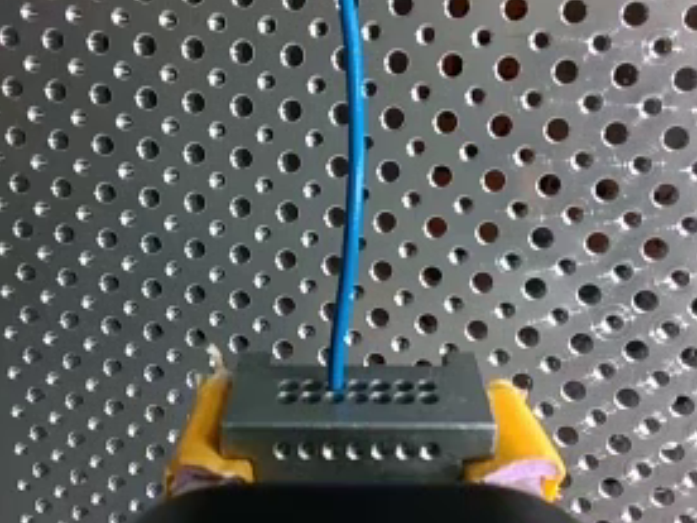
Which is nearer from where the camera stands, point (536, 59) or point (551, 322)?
point (536, 59)

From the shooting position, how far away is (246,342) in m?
0.334

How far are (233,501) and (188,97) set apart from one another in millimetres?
243

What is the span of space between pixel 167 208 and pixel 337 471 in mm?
219

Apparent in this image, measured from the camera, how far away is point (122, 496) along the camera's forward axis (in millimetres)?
363

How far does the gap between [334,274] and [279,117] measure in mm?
66

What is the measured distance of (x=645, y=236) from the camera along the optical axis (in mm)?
281

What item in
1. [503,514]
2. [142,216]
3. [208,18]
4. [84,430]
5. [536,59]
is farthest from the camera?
[84,430]

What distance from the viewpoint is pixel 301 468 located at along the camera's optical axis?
121 mm

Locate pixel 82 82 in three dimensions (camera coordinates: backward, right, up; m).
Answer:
(-0.313, -0.108, 0.073)

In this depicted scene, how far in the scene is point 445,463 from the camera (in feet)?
0.394

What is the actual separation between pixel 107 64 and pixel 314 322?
0.436 ft

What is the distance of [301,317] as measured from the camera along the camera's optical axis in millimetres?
319

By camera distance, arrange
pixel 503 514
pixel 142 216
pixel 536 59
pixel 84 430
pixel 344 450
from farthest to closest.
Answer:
pixel 84 430
pixel 142 216
pixel 536 59
pixel 344 450
pixel 503 514

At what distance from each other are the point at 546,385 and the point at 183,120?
181 millimetres

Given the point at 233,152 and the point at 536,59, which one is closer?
the point at 536,59

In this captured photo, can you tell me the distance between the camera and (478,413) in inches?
4.75

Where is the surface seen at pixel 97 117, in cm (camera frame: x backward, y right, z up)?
(-31.6, -10.3, 5.9)

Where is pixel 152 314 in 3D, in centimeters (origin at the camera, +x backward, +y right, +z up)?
(-33.4, -8.6, -2.3)

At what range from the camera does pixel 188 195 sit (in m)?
0.316

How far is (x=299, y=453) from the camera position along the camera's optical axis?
0.120 meters

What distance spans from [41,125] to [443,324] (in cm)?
18.7
